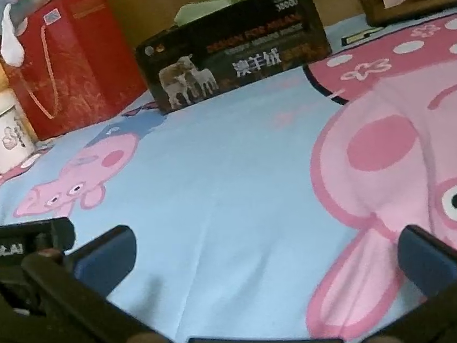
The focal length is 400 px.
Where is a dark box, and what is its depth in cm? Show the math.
Position in the image: (274, 31)
Endpoints: (144, 79), (318, 15)
Apparent size = sqrt((318 - 144)^2 + (79 - 15)^2) = 185 px
Actual size ≈ 19.7 cm
Distance from the camera = focal length * actual size / apparent size = 400 * 19.7 / 185 = 42.6 cm
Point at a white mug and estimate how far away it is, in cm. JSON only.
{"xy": [5, 141], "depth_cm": 52.7}
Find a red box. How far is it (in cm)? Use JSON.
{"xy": [98, 80], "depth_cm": 53.7}
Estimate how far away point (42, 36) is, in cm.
50.8
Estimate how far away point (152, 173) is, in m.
0.31
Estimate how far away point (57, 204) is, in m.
0.34
